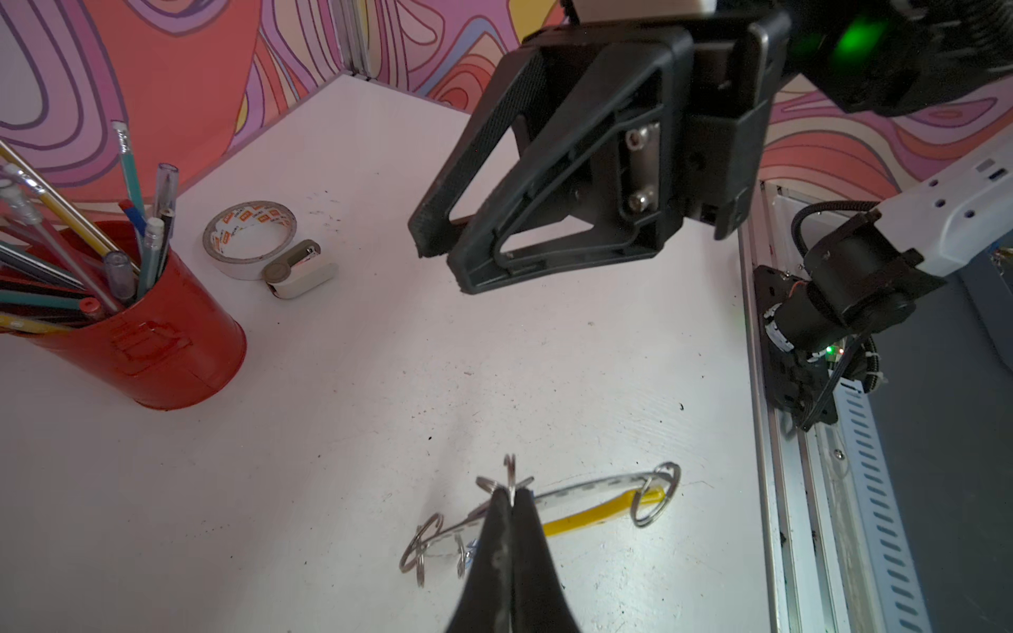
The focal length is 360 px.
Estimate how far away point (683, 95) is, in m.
0.110
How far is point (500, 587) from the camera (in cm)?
6.4
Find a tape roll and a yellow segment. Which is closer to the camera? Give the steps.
Tape roll: pixel (251, 231), depth ≈ 41.7 cm
Yellow segment: pixel (617, 506), depth ≈ 30.7 cm
Depths: 30.7 < 41.7
Closer to the camera: yellow segment
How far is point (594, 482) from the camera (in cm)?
31.4
